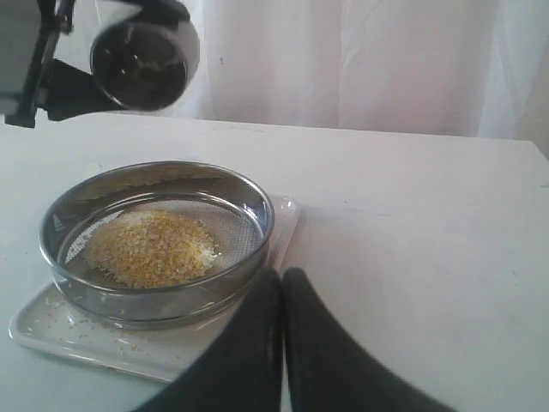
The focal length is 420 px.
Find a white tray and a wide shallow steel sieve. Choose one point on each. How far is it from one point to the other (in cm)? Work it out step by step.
White tray: at (46, 325), depth ≈ 33.8 cm
Wide shallow steel sieve: at (214, 195), depth ≈ 46.7 cm
Offset in the image plane ≈ 15.3 cm
Depth offset = 46.7 − 33.8 = 12.9 cm
Distance = √(offset in the image plane² + depth offset²) = √(15.3² + 12.9²) = 20.0 cm
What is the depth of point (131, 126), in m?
0.724
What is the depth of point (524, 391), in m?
0.290
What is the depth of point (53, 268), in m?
0.325
